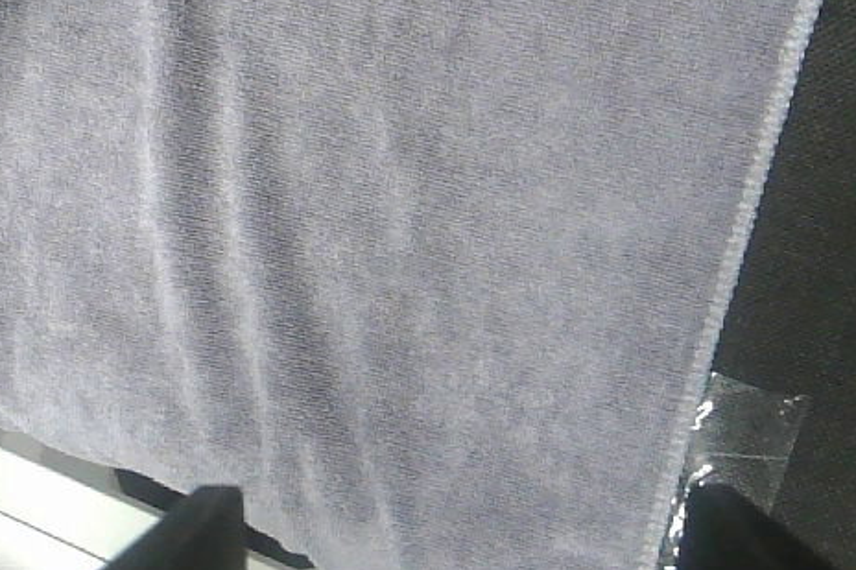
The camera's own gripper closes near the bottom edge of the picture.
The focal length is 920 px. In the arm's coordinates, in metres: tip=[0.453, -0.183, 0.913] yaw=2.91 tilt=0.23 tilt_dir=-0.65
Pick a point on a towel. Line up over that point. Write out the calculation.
Towel: pixel (331, 181)
Spot straight below the gripper: (564, 276)
Error right in the image ~ -0.075 m
Error up in the image ~ 0.025 m
Image right, in the arm's axes = (cos(yaw), sin(yaw)) = (cos(2.91), sin(2.91)) = (-0.973, 0.230)
Image up, in the arm's axes = (-sin(yaw), cos(yaw)) = (-0.230, -0.973)
Move = error right * image right + error up * image up = -0.075 * (-0.973, 0.230) + 0.025 * (-0.230, -0.973) = (0.067, -0.042) m
Goal = tip + move = (0.453, -0.183) + (0.067, -0.042) = (0.520, -0.225) m
Length of the move = sqrt(0.067**2 + (-0.042)**2) = 0.079 m
Lined up before moving (within 0.02 m)? 0.079 >= 0.02, so no
